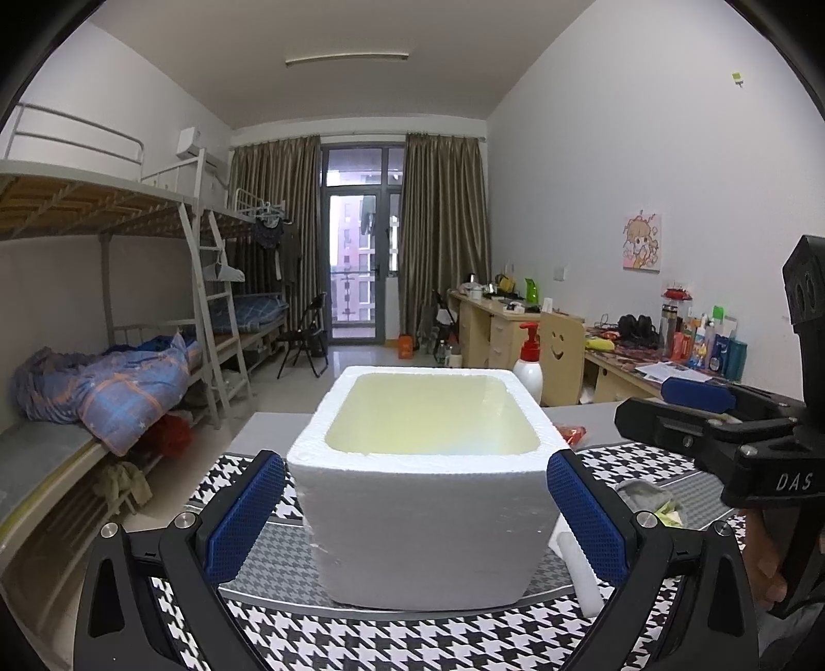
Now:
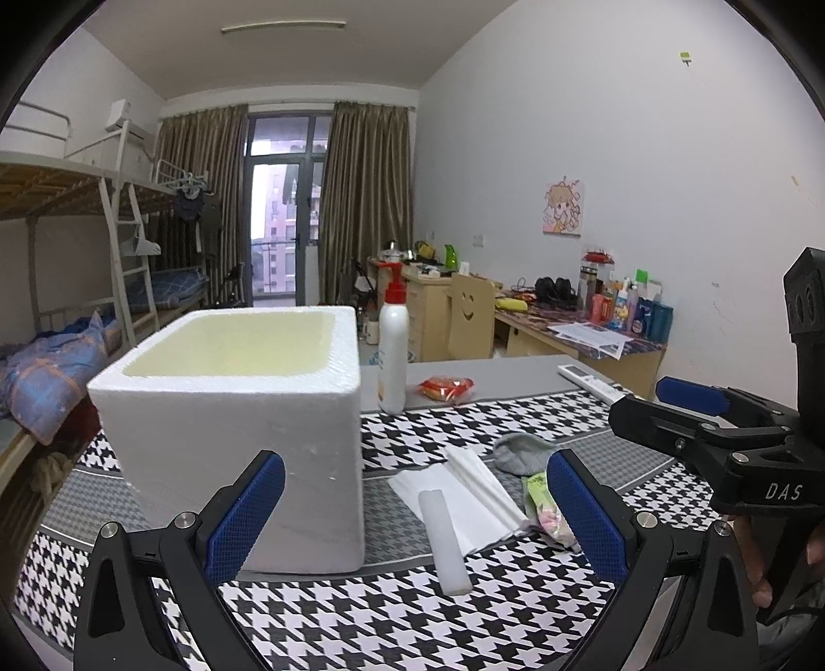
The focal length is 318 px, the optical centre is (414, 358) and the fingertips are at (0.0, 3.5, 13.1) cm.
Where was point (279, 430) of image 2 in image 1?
[512, 498]
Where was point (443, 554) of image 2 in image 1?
[581, 584]
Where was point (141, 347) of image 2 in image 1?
[326, 411]
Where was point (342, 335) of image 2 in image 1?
[529, 407]
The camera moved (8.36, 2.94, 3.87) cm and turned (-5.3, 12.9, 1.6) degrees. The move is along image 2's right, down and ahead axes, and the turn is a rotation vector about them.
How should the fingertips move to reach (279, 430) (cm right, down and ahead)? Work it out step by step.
Same point in image 1: (512, 498)
Lens distortion: too large to triangulate
Depth ≈ 13.6 cm
Right of the camera ≈ -6.3 cm
Down from the camera ≈ 3.4 cm
Offset = (right, down, depth) − fingertips = (-6.3, 3.4, 13.6) − (0.0, 3.5, 13.1) = (-6.3, -0.1, 0.5) cm
Would closing now pinch that exact spot? no
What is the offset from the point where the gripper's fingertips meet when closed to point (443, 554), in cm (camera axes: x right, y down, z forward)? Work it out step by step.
Same point in image 1: (581, 584)
Lens distortion: too large to triangulate
Depth ≈ 20.9 cm
Right of the camera ≈ 2.2 cm
Down from the camera ≈ 14.9 cm
Offset = (right, down, depth) − fingertips = (2.2, 14.9, 20.9) − (0.0, 3.5, 13.1) = (2.2, 11.4, 7.8) cm
Would closing now pinch that exact spot? no
